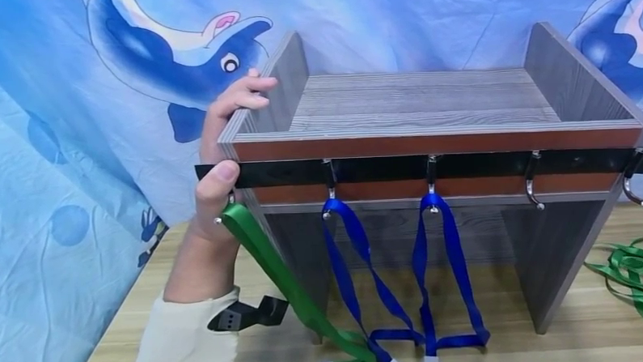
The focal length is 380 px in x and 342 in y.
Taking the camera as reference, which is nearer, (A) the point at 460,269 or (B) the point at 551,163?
(B) the point at 551,163

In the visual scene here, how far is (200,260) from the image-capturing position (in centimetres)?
36.2

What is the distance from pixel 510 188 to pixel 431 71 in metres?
0.265

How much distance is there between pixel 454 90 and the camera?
43.8 cm

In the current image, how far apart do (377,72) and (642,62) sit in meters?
0.367

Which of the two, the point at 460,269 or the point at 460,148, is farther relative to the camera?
the point at 460,269

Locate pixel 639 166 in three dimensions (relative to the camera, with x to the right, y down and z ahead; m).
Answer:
(0.245, -0.010, 0.249)

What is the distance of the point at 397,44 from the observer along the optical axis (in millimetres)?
482

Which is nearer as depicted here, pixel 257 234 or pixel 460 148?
pixel 460 148

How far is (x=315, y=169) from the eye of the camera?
0.308m

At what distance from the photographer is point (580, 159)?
260mm

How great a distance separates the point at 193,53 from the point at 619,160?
1.627 feet

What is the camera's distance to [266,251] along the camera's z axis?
34.7 centimetres

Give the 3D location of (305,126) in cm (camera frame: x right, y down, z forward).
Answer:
(-1.8, -6.8, 42.6)

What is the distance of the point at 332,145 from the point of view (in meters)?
0.282

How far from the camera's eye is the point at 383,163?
296 millimetres

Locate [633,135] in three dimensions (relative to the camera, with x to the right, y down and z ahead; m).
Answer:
(0.229, -0.034, 0.235)

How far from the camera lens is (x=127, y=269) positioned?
701 millimetres

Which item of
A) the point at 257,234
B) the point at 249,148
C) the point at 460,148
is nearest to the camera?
the point at 460,148

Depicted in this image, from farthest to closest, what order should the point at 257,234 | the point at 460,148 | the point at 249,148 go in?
the point at 257,234 → the point at 249,148 → the point at 460,148

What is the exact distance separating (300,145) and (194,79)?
0.306 meters

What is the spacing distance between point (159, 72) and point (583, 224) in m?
0.542

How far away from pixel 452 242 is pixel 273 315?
198mm
